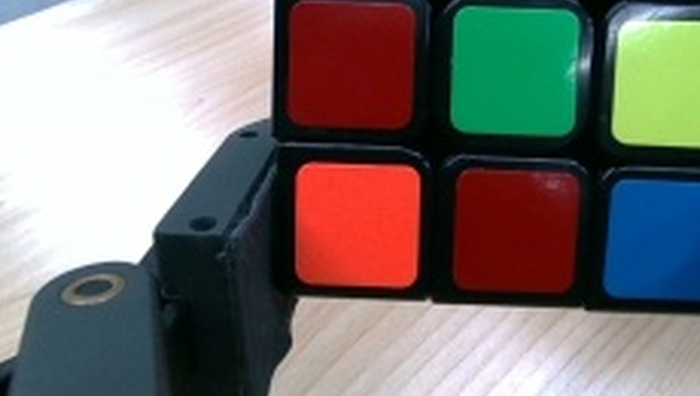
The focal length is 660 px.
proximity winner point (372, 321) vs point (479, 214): point (479, 214)
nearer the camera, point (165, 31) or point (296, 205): point (296, 205)
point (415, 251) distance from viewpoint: 8.9 cm
